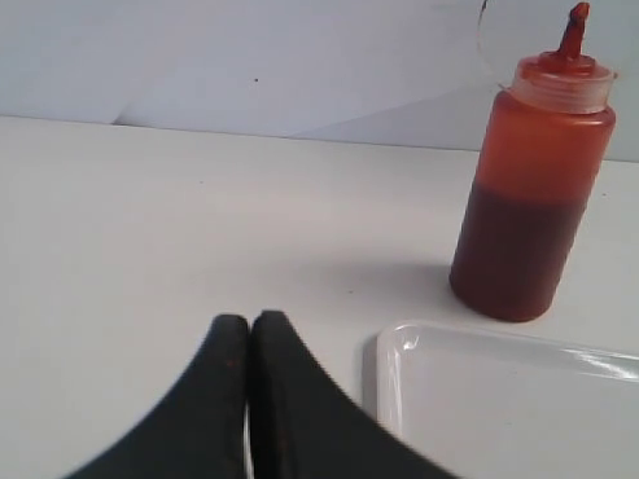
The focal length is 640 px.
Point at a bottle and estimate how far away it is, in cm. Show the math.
Location: (529, 187)
Edges: (483, 313), (585, 28)
Apparent span = sqrt((585 - 483)^2 + (313 - 28)^2) = 303 px
Actual span ≈ 19.3 cm
Depth = focal length * actual span / apparent span = 640 * 19.3 / 303 = 40.8 cm
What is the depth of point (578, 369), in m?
0.400
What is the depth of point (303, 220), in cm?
54.9
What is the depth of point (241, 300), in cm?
44.8
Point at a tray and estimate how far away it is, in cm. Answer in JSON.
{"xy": [405, 352], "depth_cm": 40.7}
